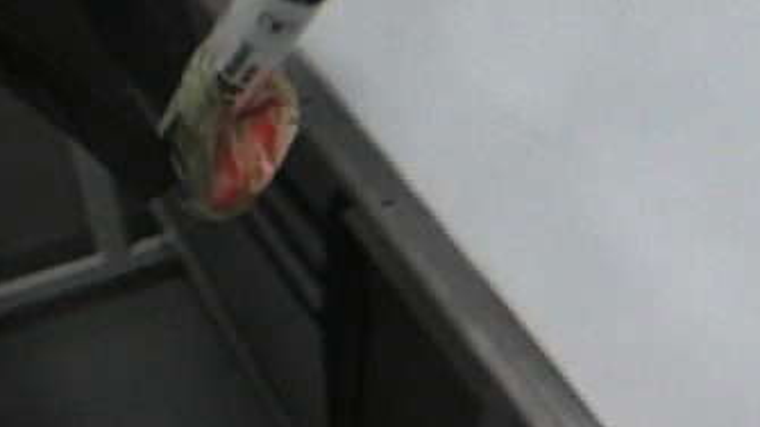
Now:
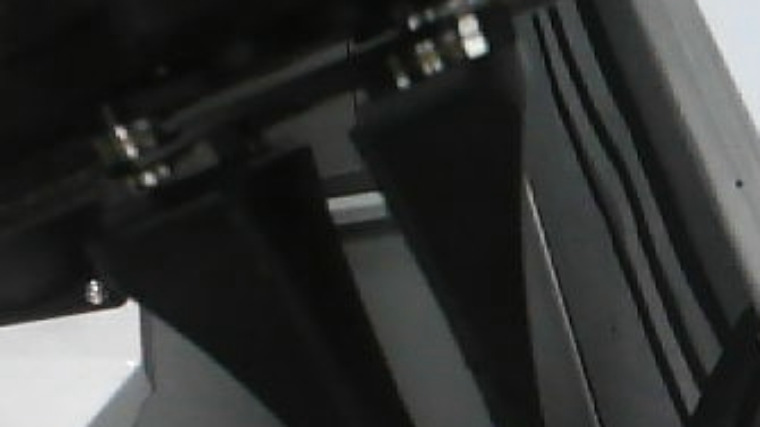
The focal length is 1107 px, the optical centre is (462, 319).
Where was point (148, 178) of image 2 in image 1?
moved
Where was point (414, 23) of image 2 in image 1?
moved
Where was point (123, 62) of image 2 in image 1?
moved
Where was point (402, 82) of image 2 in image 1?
moved
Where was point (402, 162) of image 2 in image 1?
moved
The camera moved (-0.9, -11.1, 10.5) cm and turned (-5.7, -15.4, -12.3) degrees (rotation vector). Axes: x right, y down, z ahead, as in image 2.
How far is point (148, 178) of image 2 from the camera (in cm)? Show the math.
In image 1: it moved, so can't triangulate
Depth by eye ≈ 14.7 cm
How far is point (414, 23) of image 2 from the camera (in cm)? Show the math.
In image 1: it moved, so can't triangulate
Depth by eye ≈ 14.4 cm
